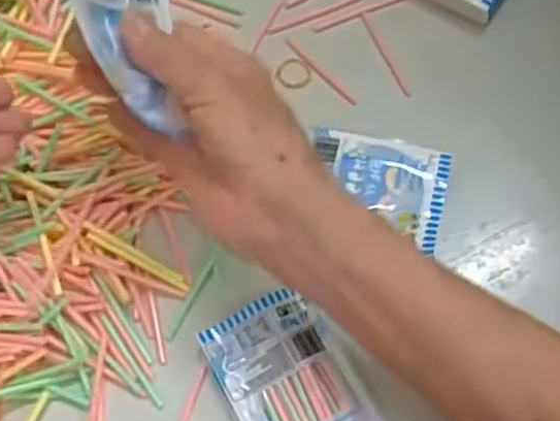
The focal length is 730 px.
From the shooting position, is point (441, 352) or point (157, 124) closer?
point (441, 352)

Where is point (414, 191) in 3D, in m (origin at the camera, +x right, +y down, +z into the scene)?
(0.077, -0.011, 0.414)

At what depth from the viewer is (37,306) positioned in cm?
41.0

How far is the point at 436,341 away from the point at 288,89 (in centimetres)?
21.9

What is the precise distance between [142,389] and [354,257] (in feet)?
0.544

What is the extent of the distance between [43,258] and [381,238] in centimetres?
20.1

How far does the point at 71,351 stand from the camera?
1.349 feet

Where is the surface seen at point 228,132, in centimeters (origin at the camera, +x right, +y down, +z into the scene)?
(-2.1, -3.2, 31.5)

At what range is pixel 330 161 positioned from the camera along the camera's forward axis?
42.6cm

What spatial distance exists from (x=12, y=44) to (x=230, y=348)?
0.236 m

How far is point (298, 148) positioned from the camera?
316 millimetres

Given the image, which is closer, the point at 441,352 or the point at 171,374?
the point at 441,352

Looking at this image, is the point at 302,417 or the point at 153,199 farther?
the point at 153,199

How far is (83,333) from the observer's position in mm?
414

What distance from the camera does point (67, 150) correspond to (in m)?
0.453

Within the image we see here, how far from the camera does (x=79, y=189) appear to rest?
0.430 metres

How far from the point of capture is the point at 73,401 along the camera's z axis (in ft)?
1.332

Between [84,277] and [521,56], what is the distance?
293 mm

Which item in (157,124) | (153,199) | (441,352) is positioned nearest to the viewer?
(441,352)

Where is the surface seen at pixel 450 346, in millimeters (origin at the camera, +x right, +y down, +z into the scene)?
(72, 57, 301)

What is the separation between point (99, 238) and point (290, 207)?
157mm

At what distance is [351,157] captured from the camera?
0.424 meters

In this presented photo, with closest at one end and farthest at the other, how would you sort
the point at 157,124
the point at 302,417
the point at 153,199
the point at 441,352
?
the point at 441,352, the point at 157,124, the point at 302,417, the point at 153,199
